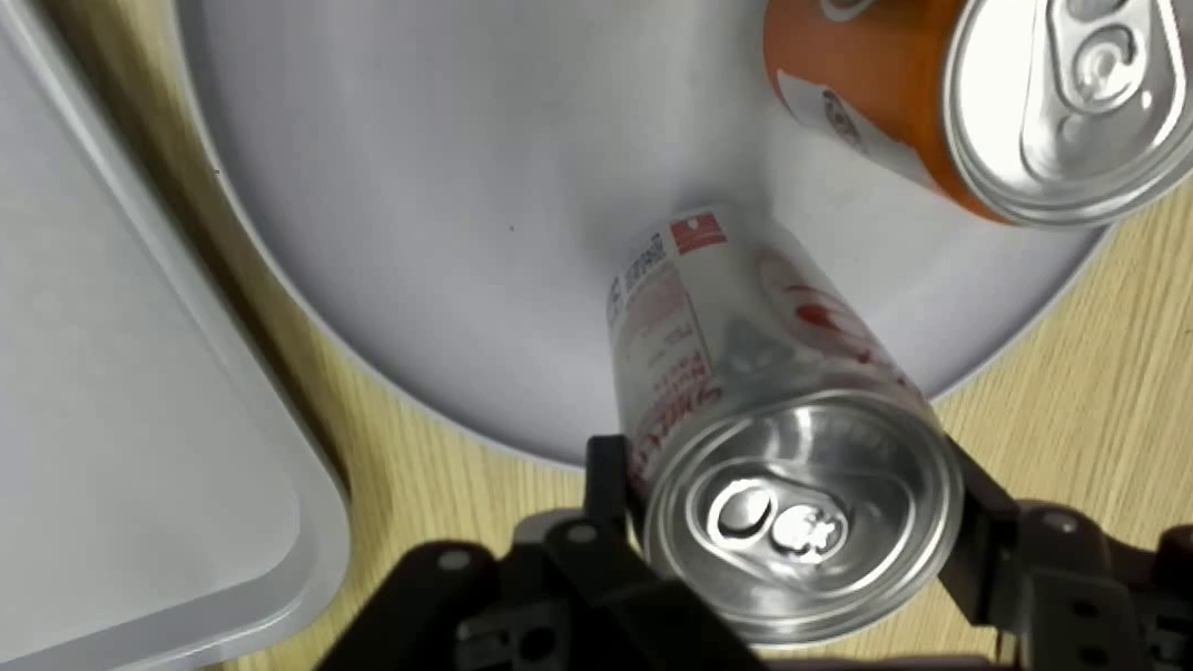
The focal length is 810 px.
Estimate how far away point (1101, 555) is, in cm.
11.5
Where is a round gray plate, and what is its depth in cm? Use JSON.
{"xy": [456, 140], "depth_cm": 22.8}
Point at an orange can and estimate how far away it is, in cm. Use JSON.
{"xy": [1049, 107], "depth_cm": 13.3}
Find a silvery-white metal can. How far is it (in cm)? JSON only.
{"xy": [797, 480], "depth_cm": 13.9}
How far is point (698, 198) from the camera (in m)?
0.24
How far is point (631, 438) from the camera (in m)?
0.15
